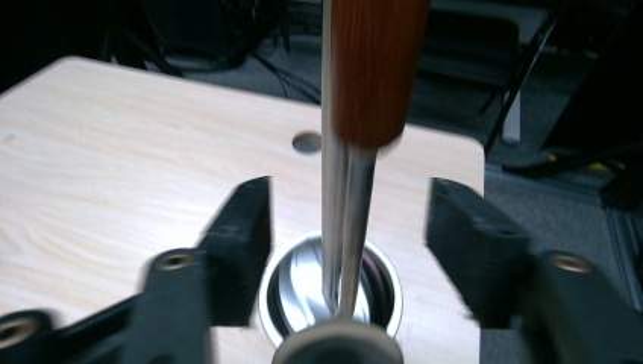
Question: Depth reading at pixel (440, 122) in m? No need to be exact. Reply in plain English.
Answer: It's 1.4 m away.

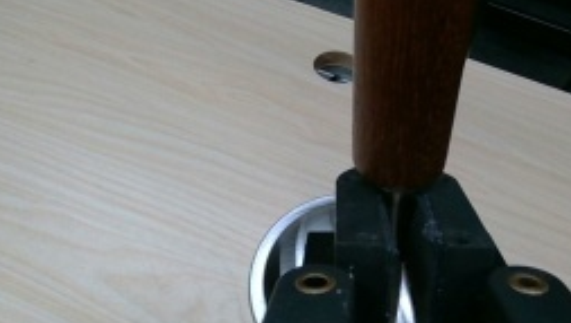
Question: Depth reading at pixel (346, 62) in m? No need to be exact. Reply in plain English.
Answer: It's 0.5 m away.

